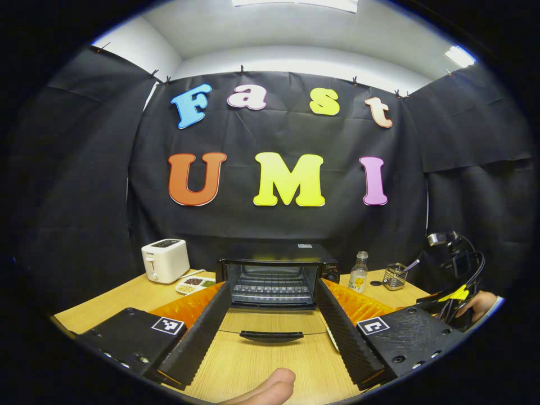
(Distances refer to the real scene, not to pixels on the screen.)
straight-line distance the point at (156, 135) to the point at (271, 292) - 96.6 cm
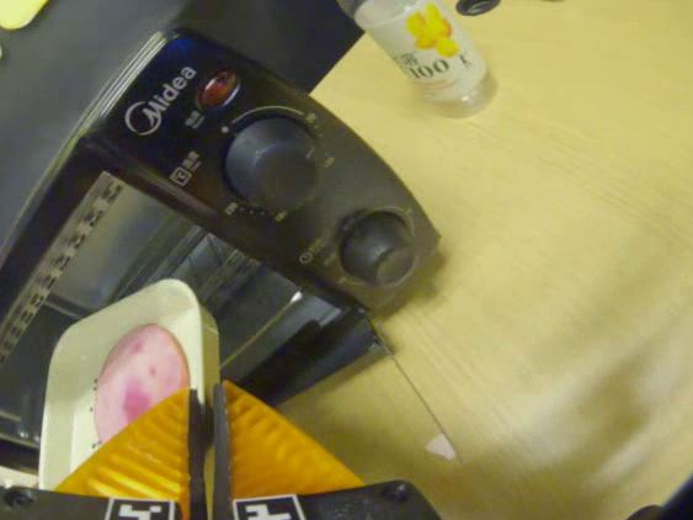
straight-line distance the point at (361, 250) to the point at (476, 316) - 8.6 cm
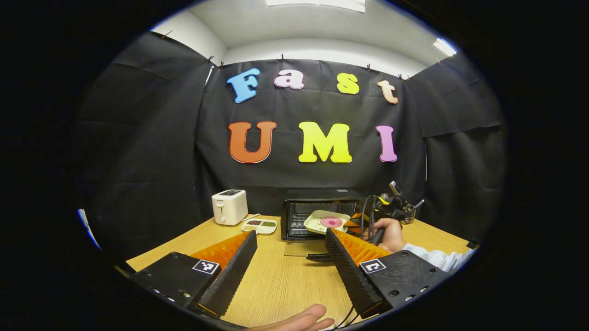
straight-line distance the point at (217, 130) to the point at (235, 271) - 90.8 cm
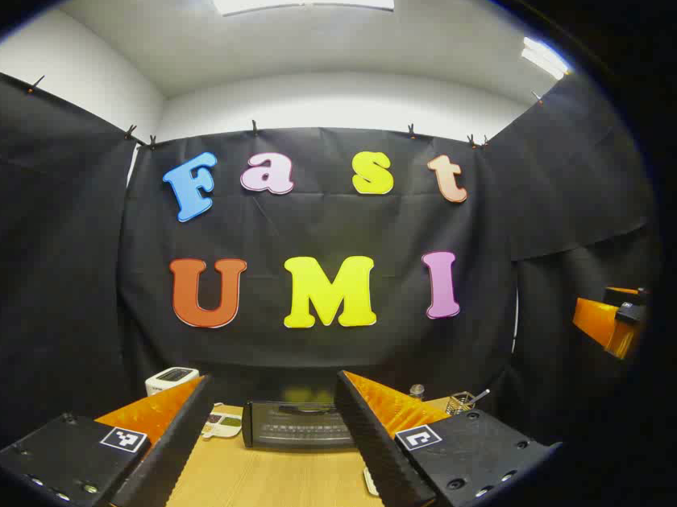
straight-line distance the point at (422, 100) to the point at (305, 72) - 81.7 cm
